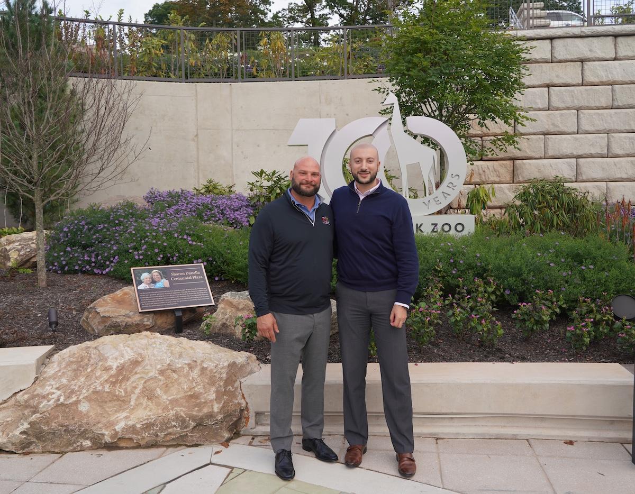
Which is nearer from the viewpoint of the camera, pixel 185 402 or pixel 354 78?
pixel 185 402

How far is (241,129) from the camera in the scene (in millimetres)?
11383

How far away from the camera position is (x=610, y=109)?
9.95 m

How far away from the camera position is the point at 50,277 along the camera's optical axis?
253 inches

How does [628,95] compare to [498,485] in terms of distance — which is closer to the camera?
[498,485]

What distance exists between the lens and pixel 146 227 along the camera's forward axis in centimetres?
654

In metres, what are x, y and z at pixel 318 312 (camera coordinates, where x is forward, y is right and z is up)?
(3.21, 0.00, -0.36)

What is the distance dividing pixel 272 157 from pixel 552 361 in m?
8.16

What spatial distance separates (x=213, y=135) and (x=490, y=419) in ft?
29.9

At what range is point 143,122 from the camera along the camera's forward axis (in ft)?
36.6

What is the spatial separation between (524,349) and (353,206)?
195 cm

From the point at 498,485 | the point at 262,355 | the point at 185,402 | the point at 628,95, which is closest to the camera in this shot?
the point at 498,485

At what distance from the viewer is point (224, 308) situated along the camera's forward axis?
4.70 meters

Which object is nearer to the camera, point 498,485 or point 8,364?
point 498,485

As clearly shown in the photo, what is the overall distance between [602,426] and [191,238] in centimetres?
442

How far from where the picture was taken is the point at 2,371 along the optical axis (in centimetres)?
355

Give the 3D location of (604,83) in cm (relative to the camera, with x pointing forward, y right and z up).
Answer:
(994, 492, 280)

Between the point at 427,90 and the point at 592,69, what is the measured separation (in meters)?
3.33

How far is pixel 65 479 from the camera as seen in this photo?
3.10m

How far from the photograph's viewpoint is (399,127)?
7.08m

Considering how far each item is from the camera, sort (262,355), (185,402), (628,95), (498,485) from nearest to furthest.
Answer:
(498,485) → (185,402) → (262,355) → (628,95)

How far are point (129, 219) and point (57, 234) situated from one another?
34.9 inches

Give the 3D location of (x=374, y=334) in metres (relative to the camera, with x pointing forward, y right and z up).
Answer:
(3.28, 0.32, -0.49)
